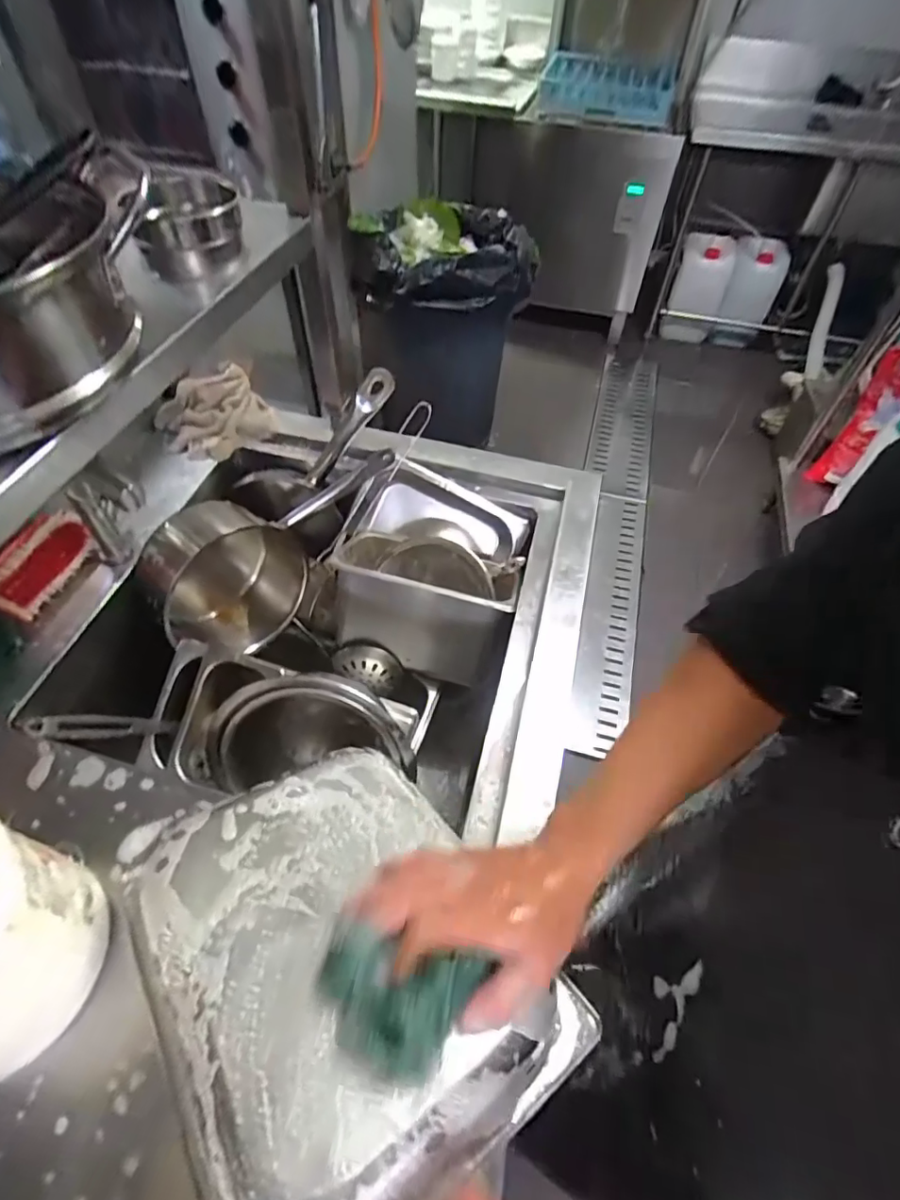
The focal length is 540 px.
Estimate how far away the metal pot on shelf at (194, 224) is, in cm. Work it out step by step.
Edges: (184, 166), (184, 284)
Real size: about 11.5 cm
Size in pixels = 284 - 166 = 118 px
Distance = focal length * real size / size in pixels = 540 * 11.5 / 118 = 52.6 cm
